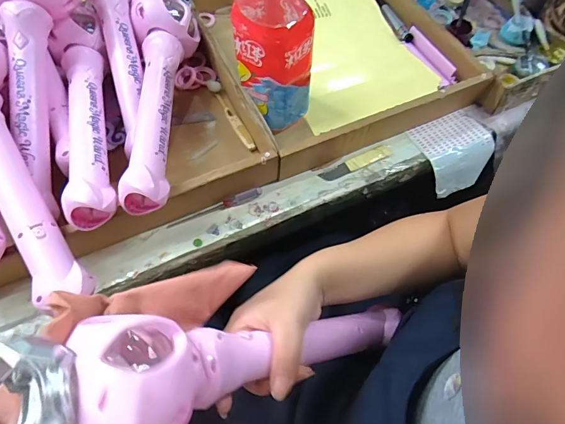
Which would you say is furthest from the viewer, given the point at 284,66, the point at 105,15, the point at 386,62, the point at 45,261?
the point at 386,62

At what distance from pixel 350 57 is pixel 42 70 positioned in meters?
0.43

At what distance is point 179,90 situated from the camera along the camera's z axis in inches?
22.28

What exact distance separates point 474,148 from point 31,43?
1.911 ft

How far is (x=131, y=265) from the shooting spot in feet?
1.46

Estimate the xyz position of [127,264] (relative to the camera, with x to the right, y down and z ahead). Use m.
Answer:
(-0.178, 0.060, 0.446)

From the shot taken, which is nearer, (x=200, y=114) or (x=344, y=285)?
(x=344, y=285)

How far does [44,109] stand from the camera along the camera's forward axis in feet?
1.47

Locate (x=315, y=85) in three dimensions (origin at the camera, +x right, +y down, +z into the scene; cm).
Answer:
(5.0, -19.3, 57.9)

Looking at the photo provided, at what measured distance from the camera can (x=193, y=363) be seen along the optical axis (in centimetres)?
26.4

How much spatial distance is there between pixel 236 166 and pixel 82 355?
26.8 cm

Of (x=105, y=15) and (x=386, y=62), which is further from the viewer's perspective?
(x=386, y=62)

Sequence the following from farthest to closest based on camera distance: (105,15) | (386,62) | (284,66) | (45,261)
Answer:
(386,62) → (105,15) → (284,66) → (45,261)

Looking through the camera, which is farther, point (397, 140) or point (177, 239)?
point (397, 140)

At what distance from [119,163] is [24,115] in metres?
0.11

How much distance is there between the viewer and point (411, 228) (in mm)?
416

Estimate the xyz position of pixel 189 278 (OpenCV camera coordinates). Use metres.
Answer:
(-0.074, 0.053, 0.310)

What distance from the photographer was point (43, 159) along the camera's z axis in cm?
43.5

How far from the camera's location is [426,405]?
0.27m

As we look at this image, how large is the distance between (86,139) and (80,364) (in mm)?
277

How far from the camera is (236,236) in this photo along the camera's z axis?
1.542ft

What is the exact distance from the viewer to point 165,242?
46.3cm

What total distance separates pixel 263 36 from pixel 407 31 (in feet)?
1.11
